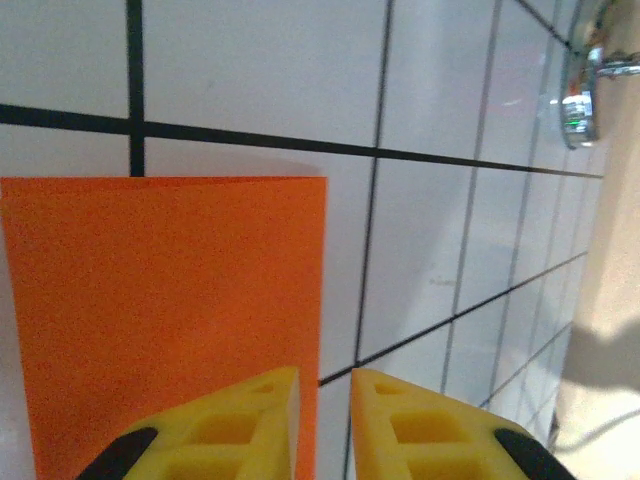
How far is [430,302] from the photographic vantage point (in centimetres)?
23.2

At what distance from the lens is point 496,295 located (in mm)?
311

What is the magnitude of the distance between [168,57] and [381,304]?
141mm

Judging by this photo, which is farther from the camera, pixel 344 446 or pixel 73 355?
pixel 344 446

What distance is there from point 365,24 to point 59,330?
142 millimetres

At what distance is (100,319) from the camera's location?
9.0 cm

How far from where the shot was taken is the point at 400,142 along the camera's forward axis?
0.593 feet

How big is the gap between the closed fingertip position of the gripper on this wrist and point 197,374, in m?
0.04

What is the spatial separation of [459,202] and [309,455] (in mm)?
159

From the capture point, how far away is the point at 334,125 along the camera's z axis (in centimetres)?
14.9

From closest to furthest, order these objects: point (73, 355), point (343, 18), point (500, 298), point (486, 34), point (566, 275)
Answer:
point (73, 355)
point (343, 18)
point (486, 34)
point (500, 298)
point (566, 275)

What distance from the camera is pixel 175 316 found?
0.10m

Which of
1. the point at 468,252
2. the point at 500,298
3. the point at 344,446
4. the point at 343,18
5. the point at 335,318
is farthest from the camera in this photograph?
the point at 500,298

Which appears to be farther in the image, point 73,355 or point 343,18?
point 343,18

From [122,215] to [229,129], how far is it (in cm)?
4.4

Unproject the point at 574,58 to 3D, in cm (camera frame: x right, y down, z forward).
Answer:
(21.0, -15.0, 32.0)

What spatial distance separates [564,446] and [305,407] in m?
0.69

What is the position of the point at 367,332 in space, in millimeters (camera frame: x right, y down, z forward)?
(24, 43, 191)

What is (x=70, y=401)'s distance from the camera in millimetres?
89

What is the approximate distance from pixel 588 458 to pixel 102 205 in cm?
79.7

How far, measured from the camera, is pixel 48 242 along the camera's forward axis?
0.08 m

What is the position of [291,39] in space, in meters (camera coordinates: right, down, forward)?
(-0.009, -0.066, 0.127)

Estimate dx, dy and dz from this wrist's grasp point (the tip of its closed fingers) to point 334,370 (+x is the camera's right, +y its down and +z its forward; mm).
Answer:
(6, 24, 85)

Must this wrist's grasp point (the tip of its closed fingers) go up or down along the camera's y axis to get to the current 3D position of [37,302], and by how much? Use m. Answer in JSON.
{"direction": "up", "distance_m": 0.022}

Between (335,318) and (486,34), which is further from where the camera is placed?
(486,34)

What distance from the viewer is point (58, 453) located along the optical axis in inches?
3.54

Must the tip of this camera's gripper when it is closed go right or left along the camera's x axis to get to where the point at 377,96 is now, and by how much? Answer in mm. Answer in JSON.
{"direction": "right", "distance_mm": 23}
